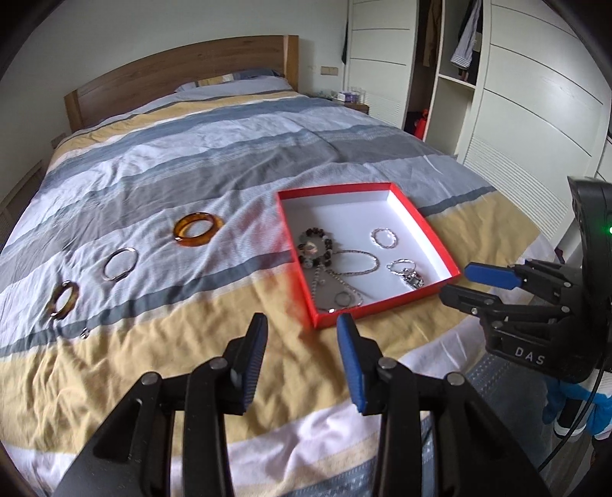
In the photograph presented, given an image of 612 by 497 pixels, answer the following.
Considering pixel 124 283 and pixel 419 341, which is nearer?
pixel 419 341

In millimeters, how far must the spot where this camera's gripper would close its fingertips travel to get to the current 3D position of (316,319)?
98

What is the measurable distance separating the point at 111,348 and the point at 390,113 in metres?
1.911

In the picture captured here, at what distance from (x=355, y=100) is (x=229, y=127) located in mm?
1399

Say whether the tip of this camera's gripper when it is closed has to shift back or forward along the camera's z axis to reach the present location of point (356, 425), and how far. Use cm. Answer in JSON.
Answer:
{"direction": "forward", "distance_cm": 3.3}

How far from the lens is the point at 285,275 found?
284 millimetres

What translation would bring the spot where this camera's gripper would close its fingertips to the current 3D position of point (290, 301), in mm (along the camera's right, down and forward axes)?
(-14, 14, 126)

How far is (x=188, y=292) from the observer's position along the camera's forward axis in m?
0.260

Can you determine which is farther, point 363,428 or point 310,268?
point 310,268

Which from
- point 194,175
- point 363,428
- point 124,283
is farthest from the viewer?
point 194,175

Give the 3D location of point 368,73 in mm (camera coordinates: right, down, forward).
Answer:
(528, -1470, 1400)

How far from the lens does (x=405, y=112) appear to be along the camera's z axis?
4.252 feet

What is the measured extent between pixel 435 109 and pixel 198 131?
4.764 feet

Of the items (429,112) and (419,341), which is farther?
(429,112)

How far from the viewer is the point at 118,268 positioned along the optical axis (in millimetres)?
280

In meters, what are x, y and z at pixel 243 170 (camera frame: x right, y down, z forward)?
(-0.125, -0.185, 0.466)

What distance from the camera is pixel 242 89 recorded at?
1180mm

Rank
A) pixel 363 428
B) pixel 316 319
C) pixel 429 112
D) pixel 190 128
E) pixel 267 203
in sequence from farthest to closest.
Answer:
1. pixel 429 112
2. pixel 190 128
3. pixel 267 203
4. pixel 316 319
5. pixel 363 428

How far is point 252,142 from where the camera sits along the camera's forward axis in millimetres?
582

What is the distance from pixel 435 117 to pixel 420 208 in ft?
4.521

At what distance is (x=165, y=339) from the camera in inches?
8.47

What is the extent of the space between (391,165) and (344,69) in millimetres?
1868

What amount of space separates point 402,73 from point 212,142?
1.418m

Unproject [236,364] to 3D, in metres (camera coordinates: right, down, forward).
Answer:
(-0.023, 0.038, 0.075)

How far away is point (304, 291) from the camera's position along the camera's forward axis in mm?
252

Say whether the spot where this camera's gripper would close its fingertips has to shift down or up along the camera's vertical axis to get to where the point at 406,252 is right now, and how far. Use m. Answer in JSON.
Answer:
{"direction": "up", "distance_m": 0.042}

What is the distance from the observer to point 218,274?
0.283 meters
